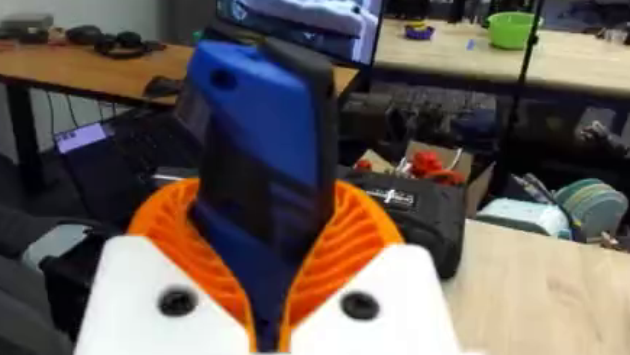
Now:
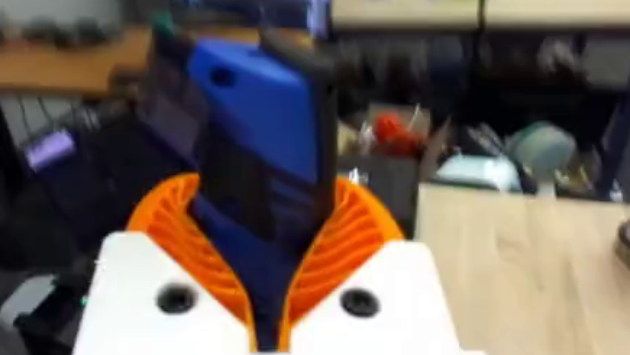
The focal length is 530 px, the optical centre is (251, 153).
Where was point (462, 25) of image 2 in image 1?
[503, 77]
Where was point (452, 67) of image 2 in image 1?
[485, 128]
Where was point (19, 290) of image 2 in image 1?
[49, 234]
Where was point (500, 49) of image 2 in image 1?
[538, 118]
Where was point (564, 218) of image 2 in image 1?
[622, 268]
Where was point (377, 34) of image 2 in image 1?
[416, 80]
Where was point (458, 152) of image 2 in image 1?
[503, 196]
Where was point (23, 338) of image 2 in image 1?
[46, 282]
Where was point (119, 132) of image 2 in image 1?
[153, 133]
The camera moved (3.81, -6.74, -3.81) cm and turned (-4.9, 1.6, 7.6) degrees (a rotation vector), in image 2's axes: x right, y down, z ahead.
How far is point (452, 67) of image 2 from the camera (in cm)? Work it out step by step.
In image 1: (485, 128)
Lens distortion: small
With the camera's turn undone = (485, 128) rotated by (4.9, -1.6, -7.6) degrees = (462, 53)
Disparity in y = 53 - 67 = -14 px
Pixels from centre = 53 - 153 = -100 px
Depth = (focal length × move down - pixels from centre × move ahead) / disparity = (530 × (-6.74) - (-100) × (-3.81)) / (-14) = (-3572.2 - 381) / (-14) = -3953.2 / (-14) = 282.4 cm
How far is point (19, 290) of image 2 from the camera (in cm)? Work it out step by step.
In image 1: (49, 234)
Lens distortion: small
With the camera's turn undone = (49, 234) rotated by (4.9, -1.6, -7.6) degrees = (44, 216)
Disparity in y = 216 - 290 = -74 px
Pixels from centre = 216 - 153 = 63 px
Depth = (focal length × move down - pixels from centre × move ahead) / disparity = (530 × (-6.74) - 63 × (-3.81)) / (-74) = (-3572.2 - (-240.03)) / (-74) = -3332.17 / (-74) = 45.0 cm
